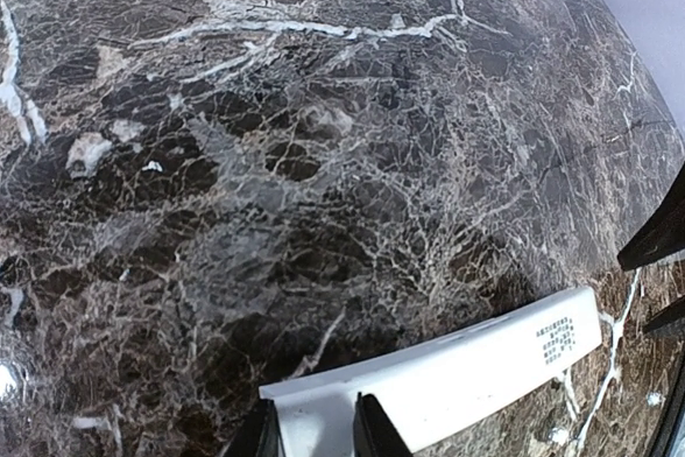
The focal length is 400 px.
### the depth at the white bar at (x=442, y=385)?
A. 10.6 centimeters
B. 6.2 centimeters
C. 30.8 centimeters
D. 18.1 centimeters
A

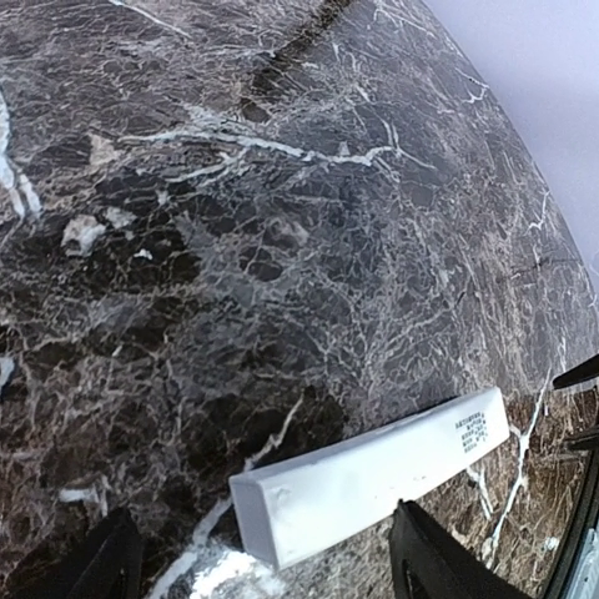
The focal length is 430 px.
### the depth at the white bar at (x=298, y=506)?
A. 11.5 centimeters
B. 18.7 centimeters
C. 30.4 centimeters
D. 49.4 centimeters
A

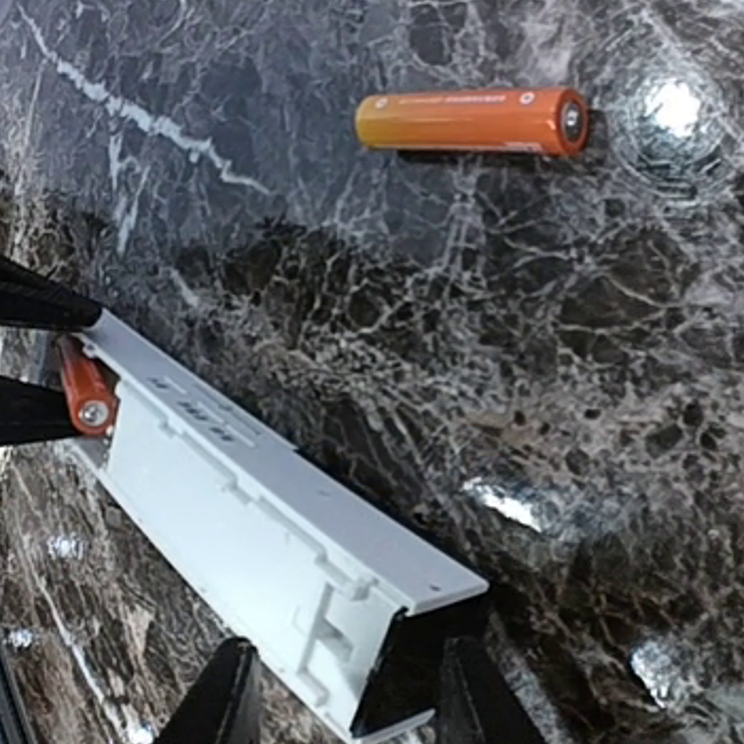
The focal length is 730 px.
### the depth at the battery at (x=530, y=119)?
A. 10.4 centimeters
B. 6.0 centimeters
A

